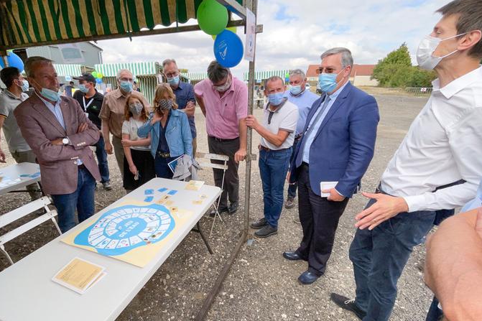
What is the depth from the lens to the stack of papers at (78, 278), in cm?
130.8
